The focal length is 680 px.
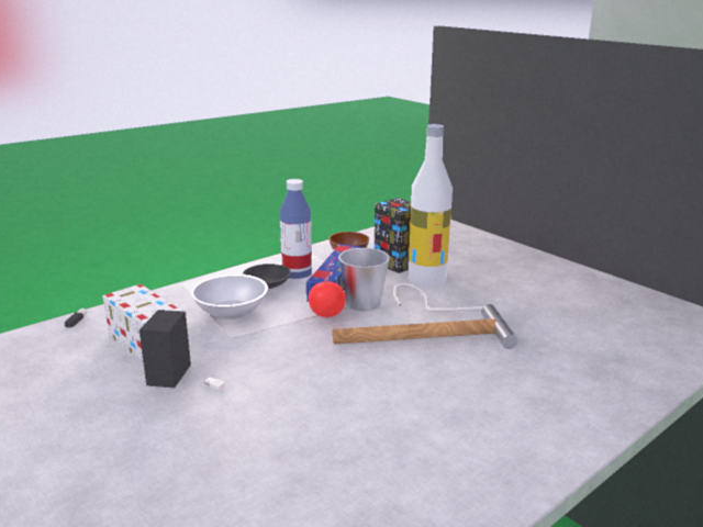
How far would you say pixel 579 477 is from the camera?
800 millimetres

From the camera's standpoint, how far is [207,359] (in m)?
1.051

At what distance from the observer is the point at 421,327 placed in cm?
109.7

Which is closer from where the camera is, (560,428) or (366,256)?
(560,428)

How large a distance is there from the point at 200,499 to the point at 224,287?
51.7 cm

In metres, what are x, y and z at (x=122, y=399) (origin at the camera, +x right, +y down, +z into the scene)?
(-0.316, 0.187, 0.955)

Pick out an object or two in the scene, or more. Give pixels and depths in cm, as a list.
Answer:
- bowl [269, 273]: 132.9 cm
- box [165, 348]: 95.4 cm
- cup [364, 279]: 116.5 cm

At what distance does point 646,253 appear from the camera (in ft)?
4.203

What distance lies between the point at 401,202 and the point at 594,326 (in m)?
0.447

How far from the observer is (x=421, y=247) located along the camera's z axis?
4.185 feet

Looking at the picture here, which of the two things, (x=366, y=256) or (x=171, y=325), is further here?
(x=366, y=256)

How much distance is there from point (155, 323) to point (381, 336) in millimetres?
347

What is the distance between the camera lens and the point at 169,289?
1.284 meters

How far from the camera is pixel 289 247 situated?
1304 mm

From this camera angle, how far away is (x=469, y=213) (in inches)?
63.32

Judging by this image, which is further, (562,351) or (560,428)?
(562,351)

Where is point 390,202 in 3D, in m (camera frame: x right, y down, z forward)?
(0.079, -0.123, 1.361)

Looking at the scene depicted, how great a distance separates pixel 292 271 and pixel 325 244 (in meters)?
0.198
